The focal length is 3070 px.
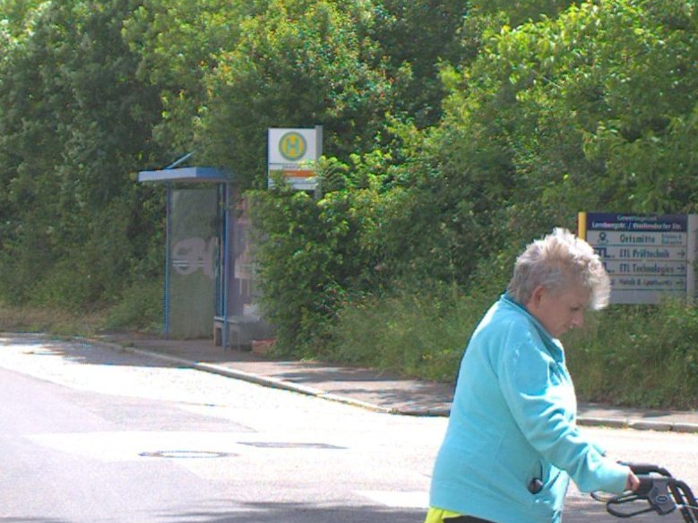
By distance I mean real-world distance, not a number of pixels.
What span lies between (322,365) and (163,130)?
20.8m

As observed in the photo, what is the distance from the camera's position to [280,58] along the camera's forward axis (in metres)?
46.8

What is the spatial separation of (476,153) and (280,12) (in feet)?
26.5

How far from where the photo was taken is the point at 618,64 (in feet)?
137

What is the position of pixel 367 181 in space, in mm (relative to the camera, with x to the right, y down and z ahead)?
(284, -1191, 45904)

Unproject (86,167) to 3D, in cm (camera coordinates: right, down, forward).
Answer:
(-534, -189, 6232)

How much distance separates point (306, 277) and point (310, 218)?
849mm

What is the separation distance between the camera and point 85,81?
2481 inches

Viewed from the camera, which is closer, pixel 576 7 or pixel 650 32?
pixel 650 32

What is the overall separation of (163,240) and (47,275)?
634cm

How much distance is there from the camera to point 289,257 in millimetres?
45808

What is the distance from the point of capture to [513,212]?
142 feet

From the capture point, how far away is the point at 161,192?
203ft

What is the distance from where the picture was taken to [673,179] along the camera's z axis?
3642 cm

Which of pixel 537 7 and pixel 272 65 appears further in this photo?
pixel 272 65

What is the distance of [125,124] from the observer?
203ft

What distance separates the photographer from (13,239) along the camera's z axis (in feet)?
235

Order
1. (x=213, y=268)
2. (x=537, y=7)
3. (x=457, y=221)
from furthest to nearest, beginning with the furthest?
(x=213, y=268) > (x=457, y=221) > (x=537, y=7)

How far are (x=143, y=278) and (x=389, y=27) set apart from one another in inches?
646

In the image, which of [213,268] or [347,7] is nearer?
[347,7]

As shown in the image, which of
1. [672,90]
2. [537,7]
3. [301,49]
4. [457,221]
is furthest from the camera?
[301,49]

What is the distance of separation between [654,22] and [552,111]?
7.02ft

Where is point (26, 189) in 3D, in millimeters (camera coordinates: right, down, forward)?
(-7454, -1647, 70759)
